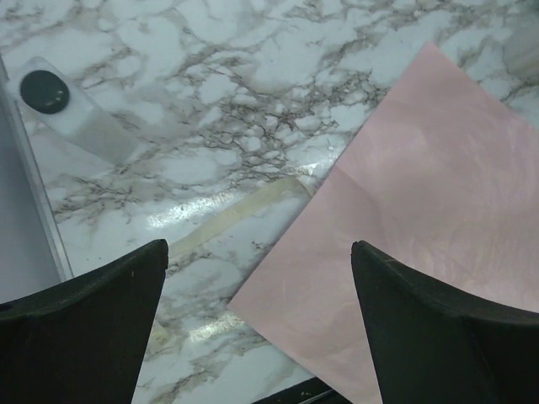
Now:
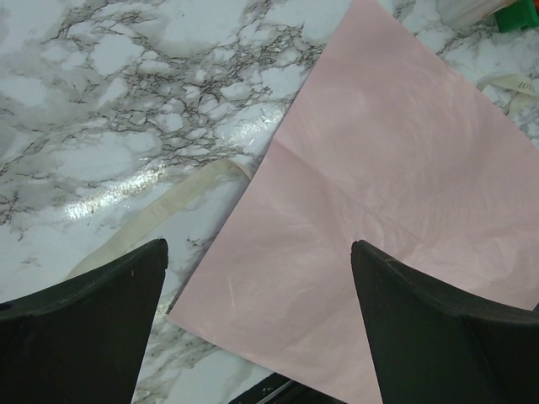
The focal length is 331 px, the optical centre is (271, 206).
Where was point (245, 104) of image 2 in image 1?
[314, 134]
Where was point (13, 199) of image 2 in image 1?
[128, 191]
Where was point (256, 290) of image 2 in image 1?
[306, 296]
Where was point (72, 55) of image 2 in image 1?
[185, 88]
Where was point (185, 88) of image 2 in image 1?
[266, 118]
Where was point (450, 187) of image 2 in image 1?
[509, 228]
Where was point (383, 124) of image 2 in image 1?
[440, 161]
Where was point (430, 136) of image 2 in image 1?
[489, 176]
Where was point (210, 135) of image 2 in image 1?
[281, 157]
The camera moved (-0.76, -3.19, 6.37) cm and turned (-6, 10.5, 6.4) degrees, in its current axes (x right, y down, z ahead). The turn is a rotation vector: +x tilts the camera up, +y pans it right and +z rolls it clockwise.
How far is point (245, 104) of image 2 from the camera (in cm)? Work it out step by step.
Same point in image 1: (314, 134)
Lens distortion: small
With the camera's turn undone = (314, 134) rotated by (6, -10.5, -6.4) degrees = (243, 96)
Shift in y = 96 − 104 = -8 px, too small to triangulate
Depth by eye ≈ 43.0 cm
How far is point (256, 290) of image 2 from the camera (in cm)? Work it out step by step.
Same point in image 1: (306, 296)
Lens distortion: small
With the camera's turn undone = (306, 296) rotated by (6, -10.5, -6.4) degrees = (253, 258)
Shift in y = 258 − 290 = -32 px
Pixels from centre = 258 − 206 = 52 px
Depth = (focal length × move down − pixels from centre × move ahead) / shift = (331 × (-3.19) − 52 × 6.37) / (-32) = (-1055.89 − 331.24) / (-32) = -1387.13 / (-32) = 43.3 cm
